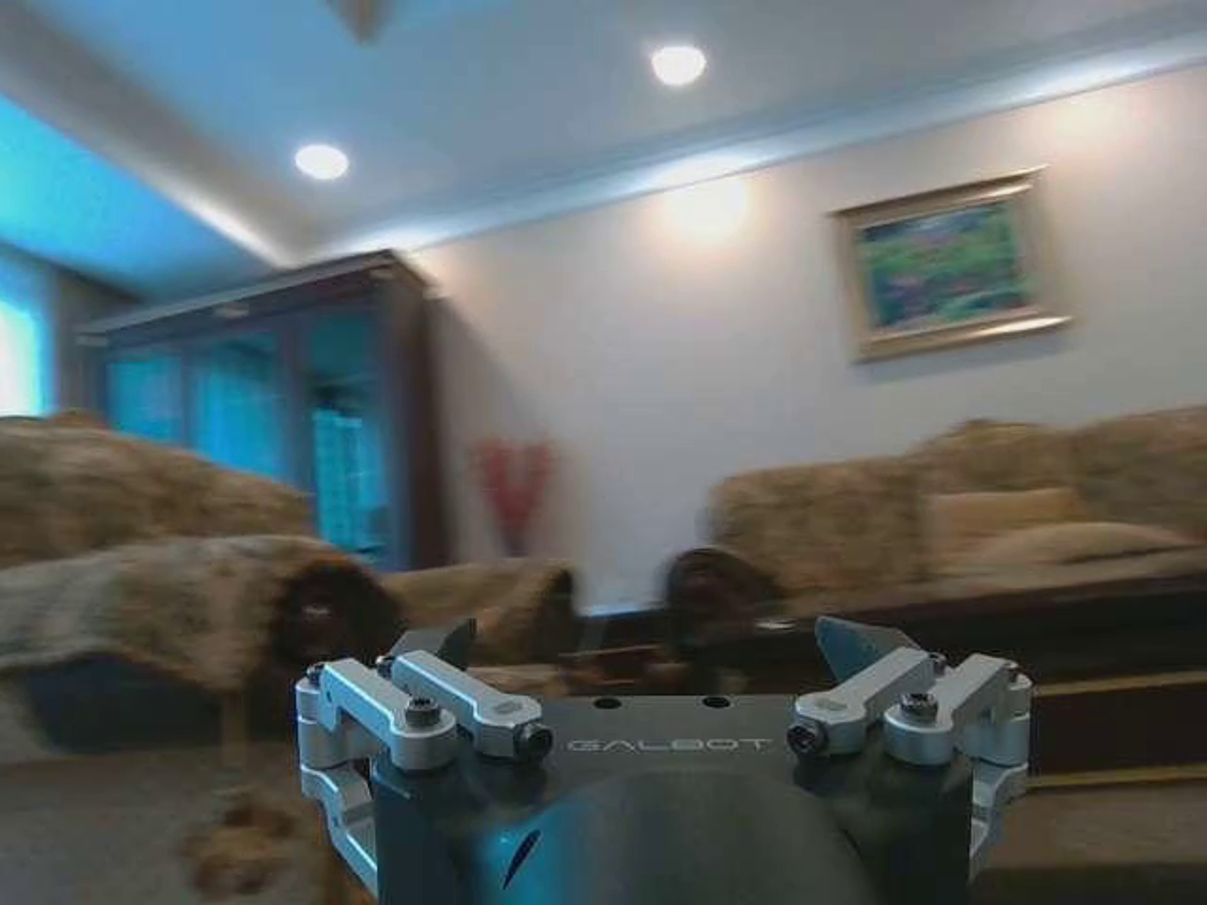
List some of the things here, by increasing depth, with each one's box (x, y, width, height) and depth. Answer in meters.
- beige floral sofa: [0, 417, 577, 488], 0.703 m
- dark wooden table: [677, 577, 530, 207], 0.776 m
- beige cushion: [954, 522, 244, 53], 1.977 m
- dark wooden table: [560, 605, 128, 91], 2.220 m
- beige cushion: [1073, 405, 134, 134], 2.428 m
- beige floral sofa: [666, 407, 541, 232], 2.440 m
- beige cushion: [924, 486, 160, 89], 2.464 m
- beige cushion: [917, 420, 160, 74], 2.614 m
- beige cushion: [707, 458, 219, 136], 2.619 m
- round ceiling light: [651, 45, 56, 42], 2.893 m
- framed landscape painting: [834, 170, 237, 190], 2.987 m
- red decorative branch: [471, 437, 83, 119], 3.147 m
- dark wooden cabinet: [79, 253, 368, 316], 3.170 m
- round ceiling light: [294, 143, 55, 38], 3.222 m

